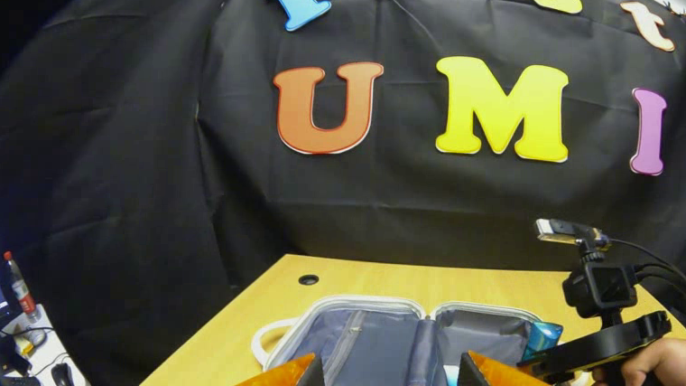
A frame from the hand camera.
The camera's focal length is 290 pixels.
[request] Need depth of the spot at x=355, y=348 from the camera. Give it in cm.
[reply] 34.9 cm
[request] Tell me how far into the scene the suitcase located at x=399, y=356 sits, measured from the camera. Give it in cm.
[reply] 32.2 cm
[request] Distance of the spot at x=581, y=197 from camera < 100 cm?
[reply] Yes
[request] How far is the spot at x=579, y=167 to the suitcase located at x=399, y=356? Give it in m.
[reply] 0.648 m
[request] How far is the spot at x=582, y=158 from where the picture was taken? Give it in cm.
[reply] 52.6 cm
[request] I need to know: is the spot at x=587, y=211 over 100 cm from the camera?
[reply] No
